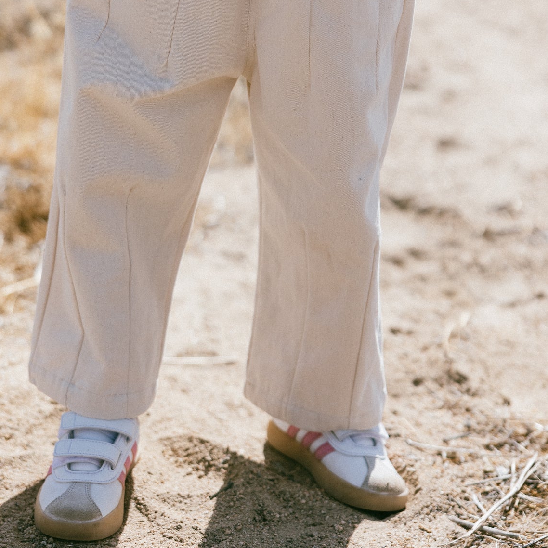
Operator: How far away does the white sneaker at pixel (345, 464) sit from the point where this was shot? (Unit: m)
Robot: The camera is 1.432 metres from the white sneaker at pixel (345, 464).
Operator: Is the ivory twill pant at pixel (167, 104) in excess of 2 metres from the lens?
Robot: no
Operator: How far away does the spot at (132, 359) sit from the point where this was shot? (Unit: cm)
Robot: Approximately 138.3 centimetres.
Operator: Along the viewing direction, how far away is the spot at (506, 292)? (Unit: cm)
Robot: Depth: 184.9 centimetres.
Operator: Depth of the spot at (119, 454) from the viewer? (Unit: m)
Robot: The depth is 1.402 metres.
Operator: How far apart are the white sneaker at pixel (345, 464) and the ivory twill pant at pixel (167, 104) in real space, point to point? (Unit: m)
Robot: Around 0.394 metres.
